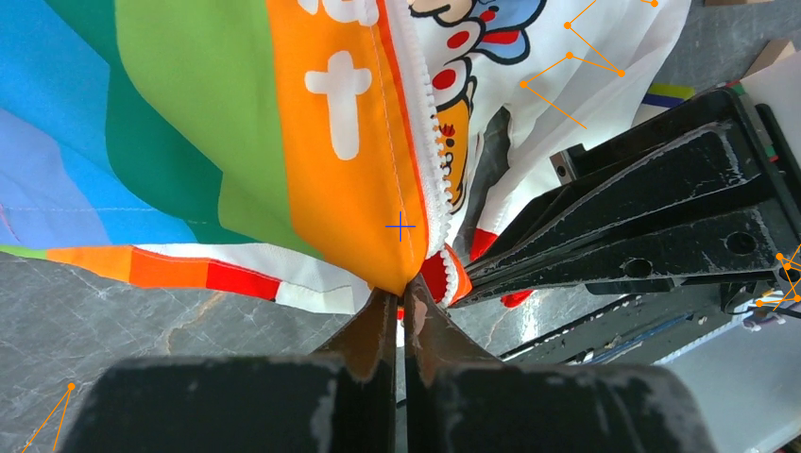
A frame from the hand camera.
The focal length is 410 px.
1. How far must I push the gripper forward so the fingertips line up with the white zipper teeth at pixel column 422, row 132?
1.4 centimeters
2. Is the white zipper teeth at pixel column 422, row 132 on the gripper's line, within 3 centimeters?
no
